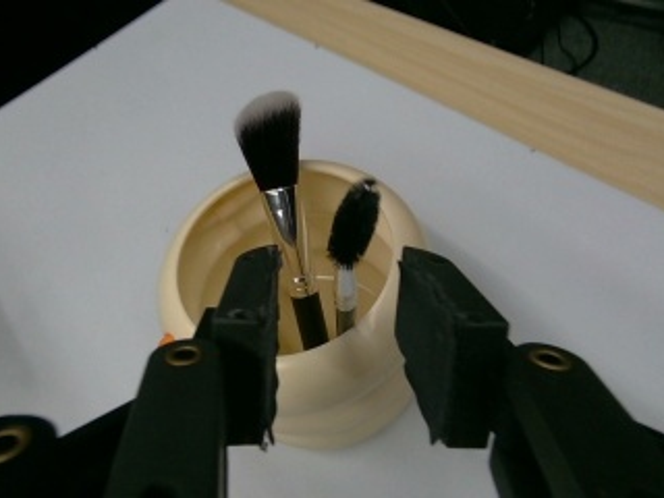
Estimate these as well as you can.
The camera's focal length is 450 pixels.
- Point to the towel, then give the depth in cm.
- I'd need a view that shows the towel, and this one doesn't.
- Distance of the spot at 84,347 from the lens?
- 26.4 centimeters
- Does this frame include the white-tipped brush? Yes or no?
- Yes
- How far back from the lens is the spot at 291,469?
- 21.2 centimeters
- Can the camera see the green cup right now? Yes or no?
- No
